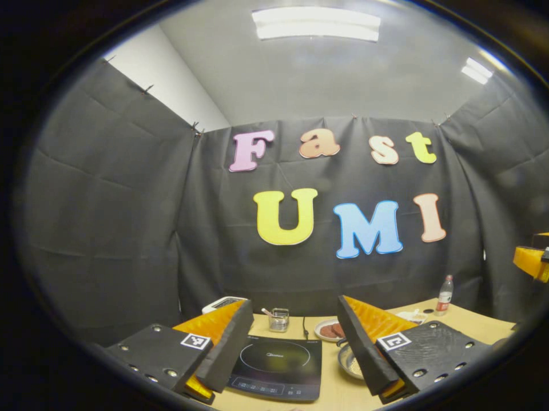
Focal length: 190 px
Q: what depth is point (x=402, y=221) at
Use centimetres. No need to be exact.
A: 84 cm
Q: How far does point (x=203, y=187) lie from the point of view of this shot? Use centimetres. No need to be exact.
A: 114 cm
Q: Estimate the real-world distance between point (x=372, y=142) and point (x=431, y=270). Use centimetres. No need to be exact.
A: 100 cm
